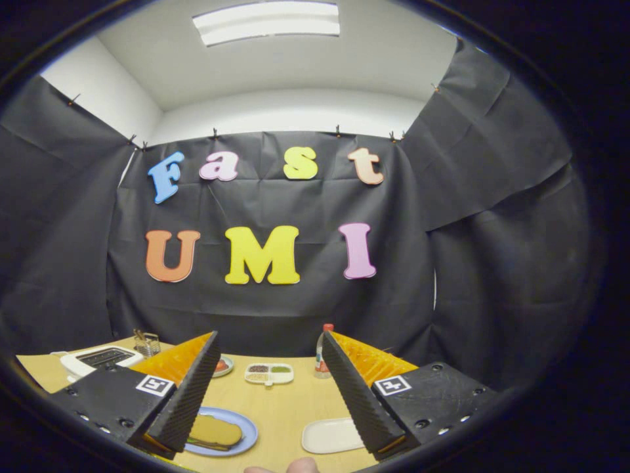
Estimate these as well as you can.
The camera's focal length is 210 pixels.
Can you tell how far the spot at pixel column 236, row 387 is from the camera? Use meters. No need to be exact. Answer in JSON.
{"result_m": 0.44}
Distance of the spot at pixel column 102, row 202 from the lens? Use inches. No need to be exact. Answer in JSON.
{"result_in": 27}
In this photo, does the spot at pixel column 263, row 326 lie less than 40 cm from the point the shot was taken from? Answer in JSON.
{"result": false}
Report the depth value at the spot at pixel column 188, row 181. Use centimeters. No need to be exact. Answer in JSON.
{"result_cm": 102}
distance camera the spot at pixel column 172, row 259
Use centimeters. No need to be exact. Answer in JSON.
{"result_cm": 90}
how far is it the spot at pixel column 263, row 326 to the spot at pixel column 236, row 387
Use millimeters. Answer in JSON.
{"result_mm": 429}
